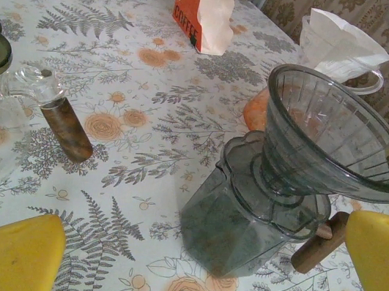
[request] The wooden handle seen at x=66, y=129 vs the white coffee filter seen at x=340, y=44, closer to tool tip?
[reply] the wooden handle
[request] how far sideways is the smoky carafe seen at x=248, y=217 from the tool tip
[cm]
[reply] right: 3.2 centimetres
[request] What's the camera's distance to the smoky carafe seen at x=248, y=217? [cm]
[reply] 19.6 centimetres
